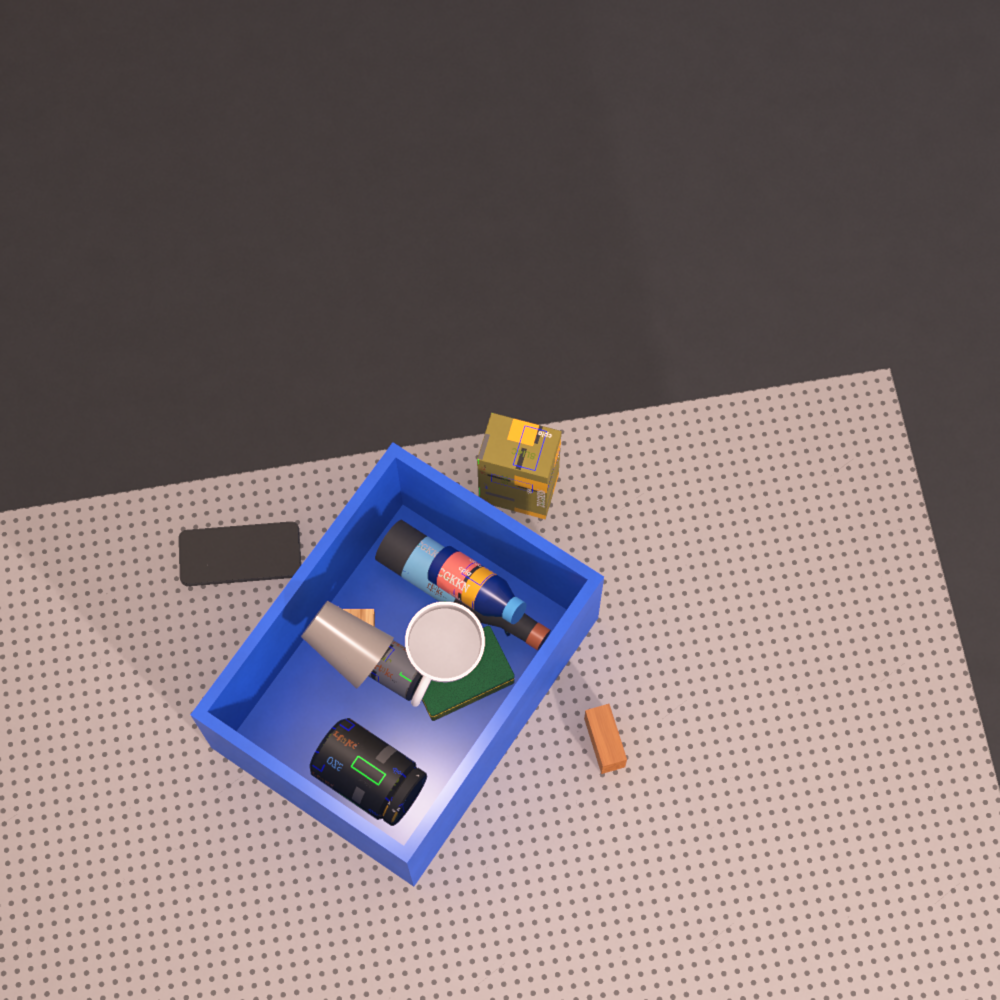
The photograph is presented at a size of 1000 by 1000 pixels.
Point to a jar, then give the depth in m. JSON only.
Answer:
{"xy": [367, 771], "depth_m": 2.327}

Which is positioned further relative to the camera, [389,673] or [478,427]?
[478,427]

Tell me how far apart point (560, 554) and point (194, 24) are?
63.62 inches

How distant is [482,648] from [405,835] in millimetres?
273

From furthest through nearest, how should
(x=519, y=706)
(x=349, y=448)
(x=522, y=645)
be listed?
(x=349, y=448) → (x=522, y=645) → (x=519, y=706)

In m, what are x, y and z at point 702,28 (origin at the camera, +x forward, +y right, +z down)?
(3.511, 0.356, -0.830)

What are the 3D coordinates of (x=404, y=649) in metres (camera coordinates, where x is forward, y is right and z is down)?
(2.388, -0.114, 0.179)

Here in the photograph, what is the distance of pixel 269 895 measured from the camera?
236.3 cm

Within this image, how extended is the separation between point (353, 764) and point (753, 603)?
0.54 metres

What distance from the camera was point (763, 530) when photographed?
8.248 ft

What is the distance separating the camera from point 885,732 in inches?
95.49

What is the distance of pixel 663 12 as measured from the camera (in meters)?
3.52

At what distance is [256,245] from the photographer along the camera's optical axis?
337.2 cm

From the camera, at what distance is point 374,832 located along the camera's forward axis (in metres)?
2.22

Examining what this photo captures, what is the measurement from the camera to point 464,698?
240.8 cm

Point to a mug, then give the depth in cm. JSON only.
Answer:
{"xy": [443, 644], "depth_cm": 236.6}

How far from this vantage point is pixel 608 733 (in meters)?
2.38

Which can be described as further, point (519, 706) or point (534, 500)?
point (534, 500)

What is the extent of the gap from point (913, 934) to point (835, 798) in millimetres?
181
